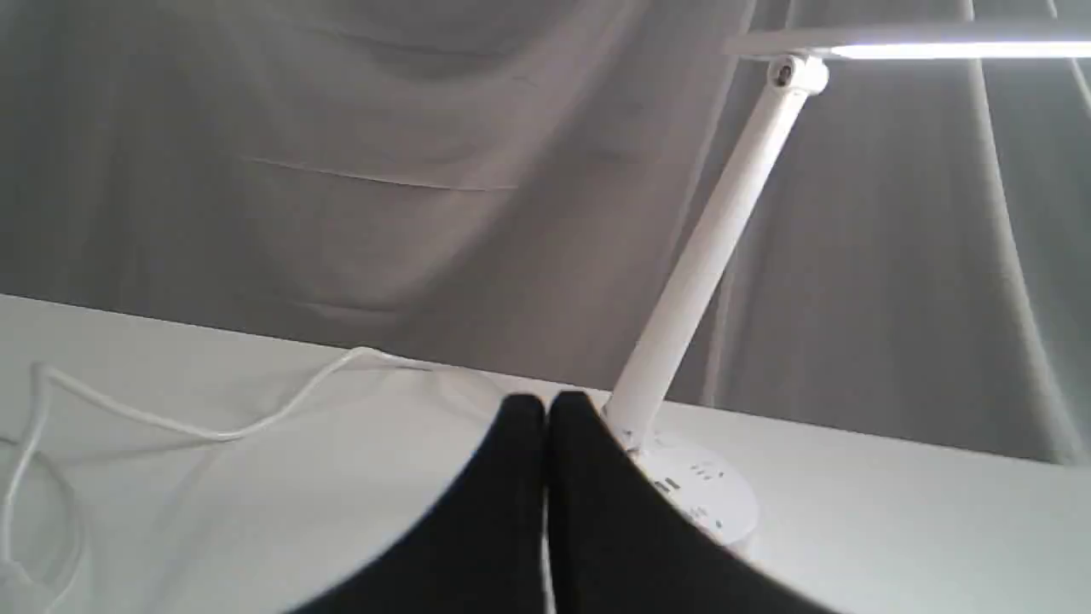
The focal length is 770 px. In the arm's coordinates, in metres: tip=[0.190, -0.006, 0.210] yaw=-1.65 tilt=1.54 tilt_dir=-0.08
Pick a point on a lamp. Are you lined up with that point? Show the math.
Lamp: at (707, 257)
Spot straight below the gripper: below the picture
Gap right in the picture ≈ 0.124 m
Gap up in the picture ≈ 0.341 m
Picture right, in the arm's axes = (cos(yaw), sin(yaw)) = (cos(-1.65), sin(-1.65)) = (-0.079, -0.997)
Picture up, in the arm's axes = (-sin(yaw), cos(yaw)) = (0.997, -0.079)
Move = gap right · picture right + gap up · picture up = 0.124 · (-0.079, -0.997) + 0.341 · (0.997, -0.079) = (0.330, -0.151) m
Target = tip + move = (0.190, -0.006) + (0.330, -0.151) = (0.520, -0.157) m
Distance to move = √(0.330² + (-0.151)²) = 0.363 m
Lined up (within 0.02 m)? 0.363 ≥ 0.02, so no
